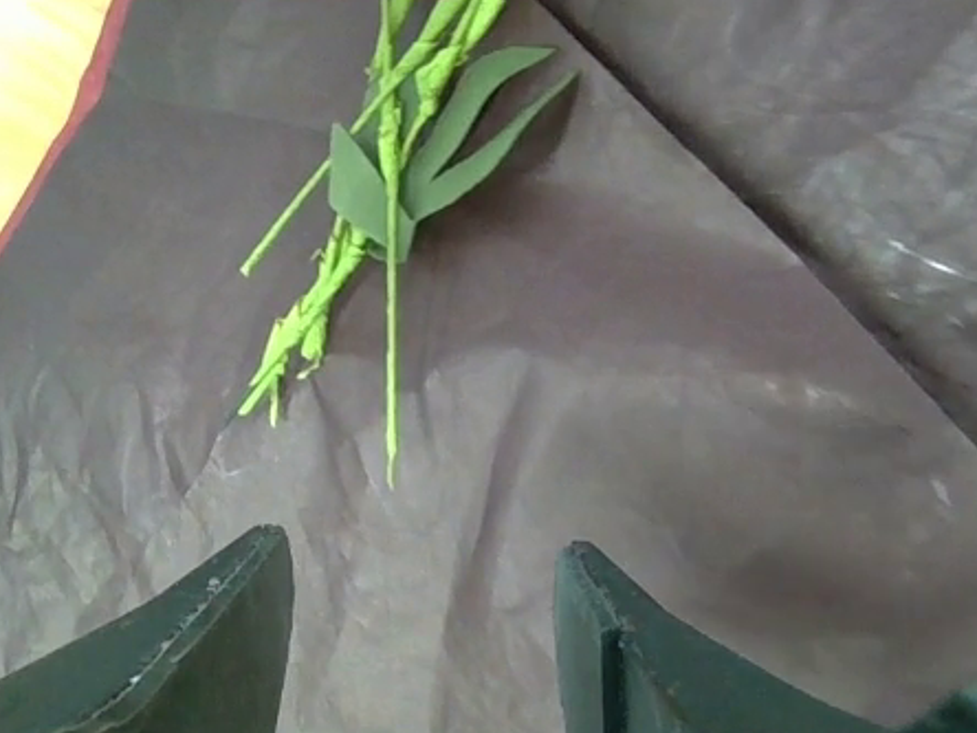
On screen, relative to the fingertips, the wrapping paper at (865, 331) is higher.
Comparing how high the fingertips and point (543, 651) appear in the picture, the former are higher.
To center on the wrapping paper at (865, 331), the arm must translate right.
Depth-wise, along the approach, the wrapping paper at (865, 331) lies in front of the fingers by 0.05 meters.
